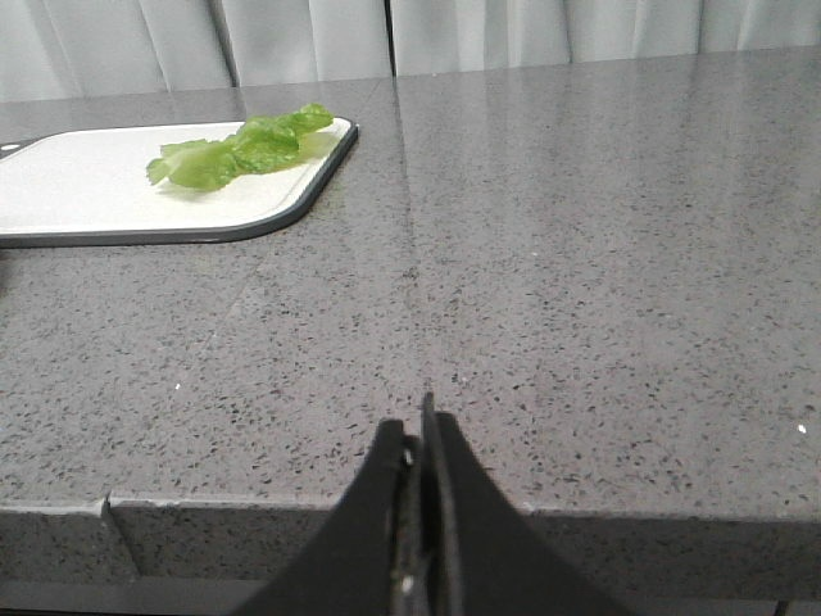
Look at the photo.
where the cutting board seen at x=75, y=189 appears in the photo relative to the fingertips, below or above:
Above.
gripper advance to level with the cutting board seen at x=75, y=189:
36 cm.
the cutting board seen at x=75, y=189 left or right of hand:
Left.
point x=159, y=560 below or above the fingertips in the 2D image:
Below.
